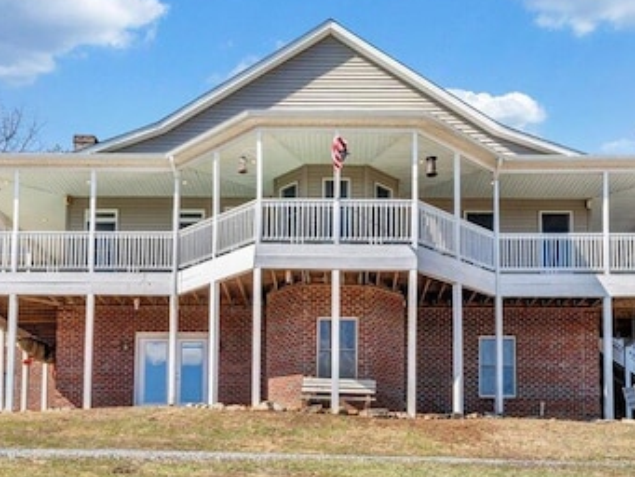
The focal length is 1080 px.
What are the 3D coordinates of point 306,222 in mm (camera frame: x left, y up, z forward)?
(204, 292, 19908)

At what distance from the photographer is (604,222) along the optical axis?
2176 cm

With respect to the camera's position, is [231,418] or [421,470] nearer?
[421,470]

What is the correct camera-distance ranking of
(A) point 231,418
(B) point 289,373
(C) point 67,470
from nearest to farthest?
(C) point 67,470 < (A) point 231,418 < (B) point 289,373

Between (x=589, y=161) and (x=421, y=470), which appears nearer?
(x=421, y=470)

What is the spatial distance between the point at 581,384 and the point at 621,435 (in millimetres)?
4929

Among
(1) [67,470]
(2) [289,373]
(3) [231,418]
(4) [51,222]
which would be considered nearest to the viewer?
(1) [67,470]

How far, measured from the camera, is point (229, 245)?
20850 millimetres

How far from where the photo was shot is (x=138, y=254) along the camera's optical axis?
2217cm

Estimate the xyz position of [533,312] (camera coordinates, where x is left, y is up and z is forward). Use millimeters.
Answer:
(-4678, -1592, 23226)

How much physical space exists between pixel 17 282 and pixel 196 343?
3.98 meters

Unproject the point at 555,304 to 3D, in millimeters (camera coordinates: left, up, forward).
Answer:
(-5148, -1427, 23152)

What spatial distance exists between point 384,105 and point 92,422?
10232 millimetres

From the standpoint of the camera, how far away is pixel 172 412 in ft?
60.2

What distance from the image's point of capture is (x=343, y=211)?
2022 cm

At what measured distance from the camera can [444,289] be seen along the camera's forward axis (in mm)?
22349

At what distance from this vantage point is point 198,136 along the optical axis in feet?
71.5

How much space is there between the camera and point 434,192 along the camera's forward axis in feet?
78.8

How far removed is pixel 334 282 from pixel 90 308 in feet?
17.9

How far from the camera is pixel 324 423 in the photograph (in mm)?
17548

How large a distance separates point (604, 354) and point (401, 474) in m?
10.0

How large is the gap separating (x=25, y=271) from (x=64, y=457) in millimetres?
8983

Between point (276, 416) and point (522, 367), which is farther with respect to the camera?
point (522, 367)
